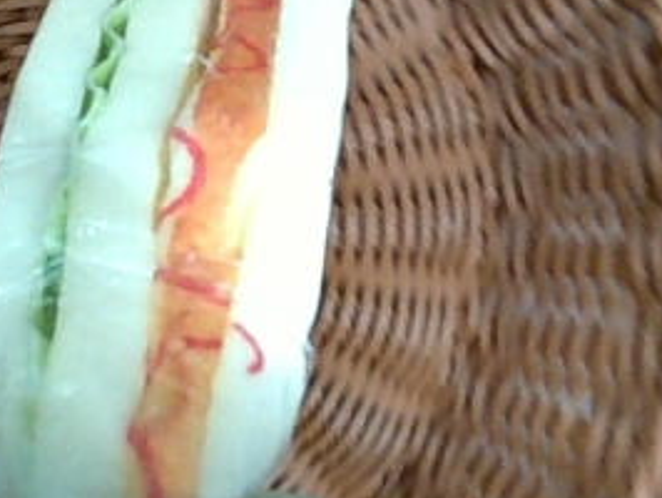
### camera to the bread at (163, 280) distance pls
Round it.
approx. 13 centimetres

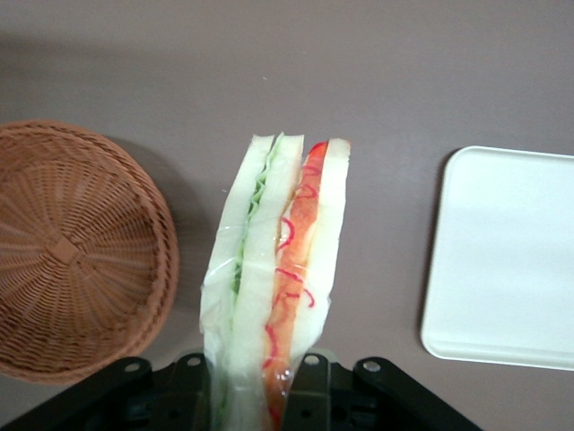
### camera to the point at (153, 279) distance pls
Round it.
approx. 42 centimetres

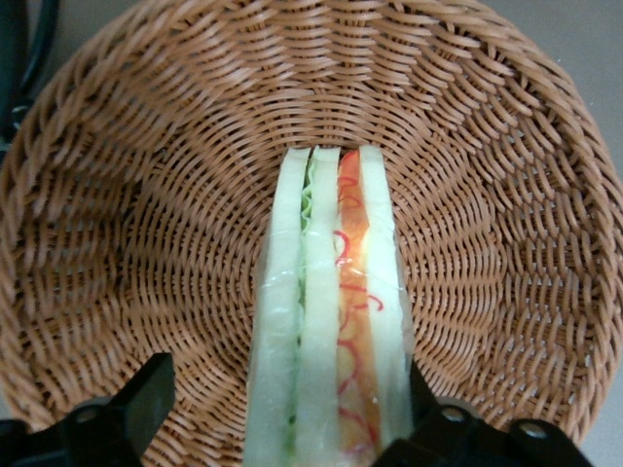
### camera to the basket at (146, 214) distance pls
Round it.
approx. 20 centimetres

